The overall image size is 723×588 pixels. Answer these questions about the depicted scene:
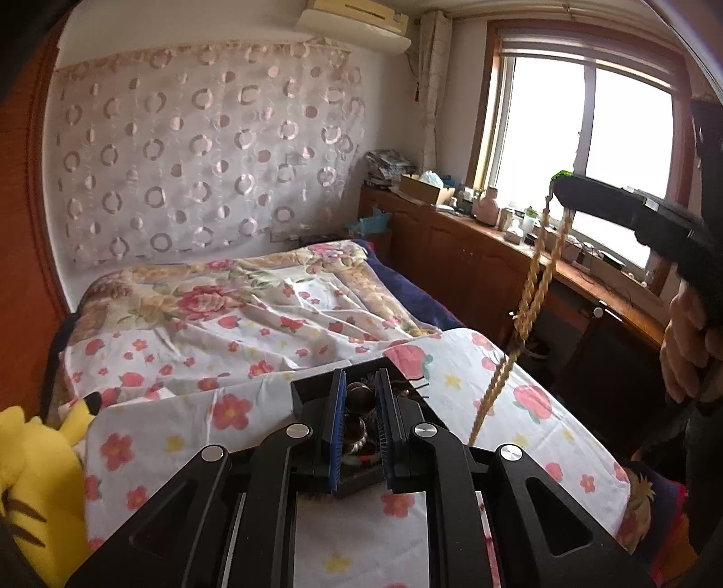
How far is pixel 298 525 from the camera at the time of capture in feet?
0.662

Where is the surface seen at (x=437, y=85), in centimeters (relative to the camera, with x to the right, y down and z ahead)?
(58.2, -169.3, 156.2)

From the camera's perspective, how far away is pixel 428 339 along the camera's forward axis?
0.483 metres

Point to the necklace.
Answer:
(532, 310)

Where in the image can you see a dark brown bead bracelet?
[357,398]

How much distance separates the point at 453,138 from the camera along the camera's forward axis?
1.763 meters

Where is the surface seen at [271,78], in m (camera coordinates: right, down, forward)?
(-0.595, -1.523, 1.303)

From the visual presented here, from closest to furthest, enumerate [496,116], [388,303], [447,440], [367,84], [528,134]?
[447,440]
[388,303]
[528,134]
[496,116]
[367,84]

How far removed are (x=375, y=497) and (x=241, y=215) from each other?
6.404 feet

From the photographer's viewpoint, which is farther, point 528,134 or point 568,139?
point 528,134

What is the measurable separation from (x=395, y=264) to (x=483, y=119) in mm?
1295

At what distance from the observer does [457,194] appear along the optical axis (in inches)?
70.33

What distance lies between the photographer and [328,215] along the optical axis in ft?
6.936

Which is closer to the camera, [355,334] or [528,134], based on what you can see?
[355,334]

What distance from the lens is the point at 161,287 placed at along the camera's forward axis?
36.24 inches

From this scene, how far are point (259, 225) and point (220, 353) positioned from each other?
55.98 inches

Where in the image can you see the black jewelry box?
(312, 394)

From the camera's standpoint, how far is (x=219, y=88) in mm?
1172

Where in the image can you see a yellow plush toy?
[32, 475]

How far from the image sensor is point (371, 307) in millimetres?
1028

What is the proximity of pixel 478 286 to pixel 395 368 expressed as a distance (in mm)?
1307
